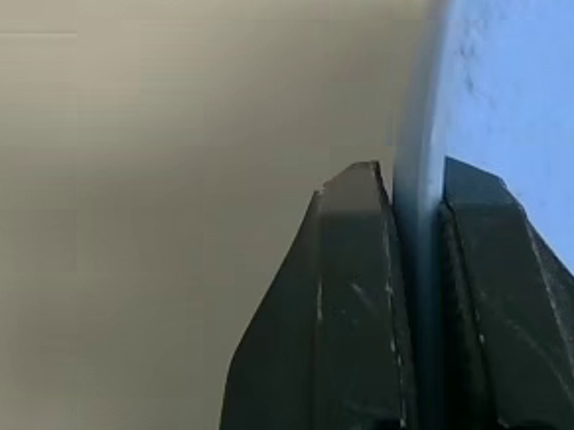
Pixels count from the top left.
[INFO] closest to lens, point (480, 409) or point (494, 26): Point (480, 409)
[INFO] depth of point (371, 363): 6.4 centimeters
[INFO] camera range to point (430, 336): 7.6 centimeters
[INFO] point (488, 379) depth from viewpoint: 6.3 centimeters
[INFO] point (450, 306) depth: 7.2 centimeters
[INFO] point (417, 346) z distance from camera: 7.8 centimeters
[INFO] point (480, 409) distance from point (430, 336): 1.4 centimeters
